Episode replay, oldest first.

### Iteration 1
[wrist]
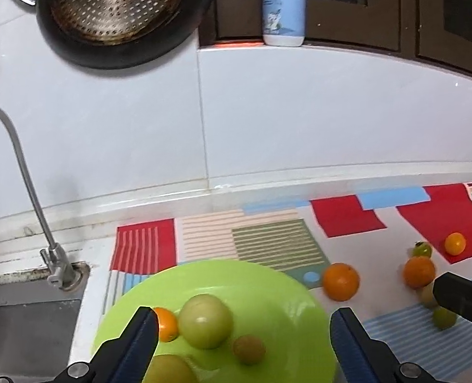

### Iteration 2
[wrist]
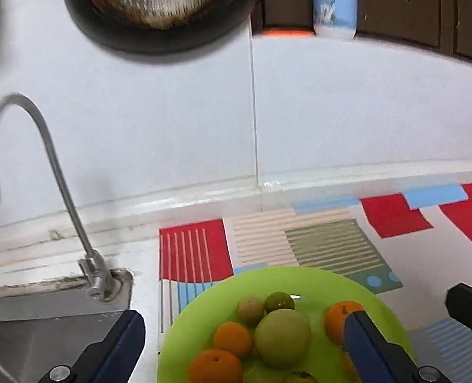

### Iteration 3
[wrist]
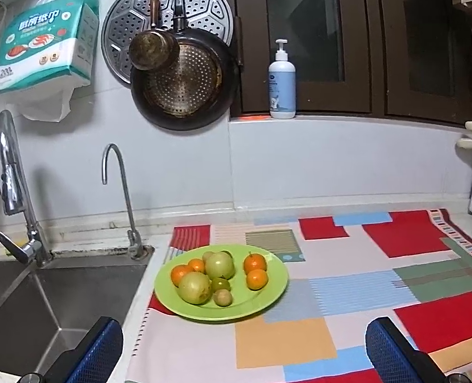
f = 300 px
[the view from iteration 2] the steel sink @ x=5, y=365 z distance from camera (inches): 9.3
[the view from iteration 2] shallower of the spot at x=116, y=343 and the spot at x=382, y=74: spot at x=116, y=343
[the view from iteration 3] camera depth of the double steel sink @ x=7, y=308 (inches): 17.8
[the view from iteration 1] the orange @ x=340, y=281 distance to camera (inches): 10.8
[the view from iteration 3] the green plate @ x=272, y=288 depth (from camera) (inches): 17.1
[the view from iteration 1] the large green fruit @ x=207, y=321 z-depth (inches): 8.9
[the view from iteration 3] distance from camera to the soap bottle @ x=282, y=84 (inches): 24.6
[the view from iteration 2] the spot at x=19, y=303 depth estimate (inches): 12.4
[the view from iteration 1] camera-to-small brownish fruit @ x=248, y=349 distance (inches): 8.6
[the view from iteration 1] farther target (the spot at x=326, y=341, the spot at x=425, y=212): spot at x=425, y=212
